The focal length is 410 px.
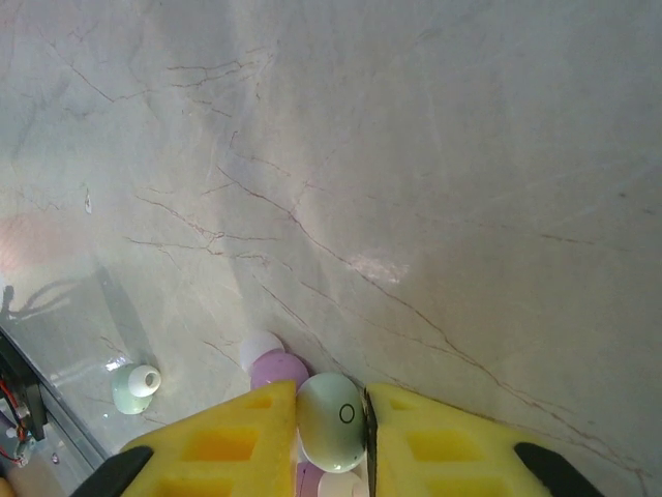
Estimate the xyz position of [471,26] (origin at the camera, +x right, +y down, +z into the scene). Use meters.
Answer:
(0.022, -0.034, 0.061)

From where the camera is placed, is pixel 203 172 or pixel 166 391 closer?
pixel 203 172

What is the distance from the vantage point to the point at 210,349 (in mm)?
135

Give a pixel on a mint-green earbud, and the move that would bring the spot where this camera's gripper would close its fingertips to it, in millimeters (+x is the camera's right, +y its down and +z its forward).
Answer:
[329,419], offset (-1, 2, -3)

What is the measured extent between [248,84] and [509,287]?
70 millimetres

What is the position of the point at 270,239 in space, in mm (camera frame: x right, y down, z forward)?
(-14, -3, 102)

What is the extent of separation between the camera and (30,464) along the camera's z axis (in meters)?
0.448

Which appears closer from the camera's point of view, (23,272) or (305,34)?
(305,34)

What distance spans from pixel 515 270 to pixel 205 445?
0.198 feet

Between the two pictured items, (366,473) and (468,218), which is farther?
(366,473)

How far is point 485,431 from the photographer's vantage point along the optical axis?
6.8cm

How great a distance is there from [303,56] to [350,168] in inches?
0.96

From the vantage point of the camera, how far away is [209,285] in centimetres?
12.6

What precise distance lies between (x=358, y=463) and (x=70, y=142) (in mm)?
163

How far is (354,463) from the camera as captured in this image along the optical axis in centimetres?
9.2

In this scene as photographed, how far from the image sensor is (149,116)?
0.123 m

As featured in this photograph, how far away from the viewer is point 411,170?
73 millimetres

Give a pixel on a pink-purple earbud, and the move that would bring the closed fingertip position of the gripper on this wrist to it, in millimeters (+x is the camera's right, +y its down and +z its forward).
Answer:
(277, 370), offset (-14, -5, 10)

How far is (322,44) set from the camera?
7.8 centimetres
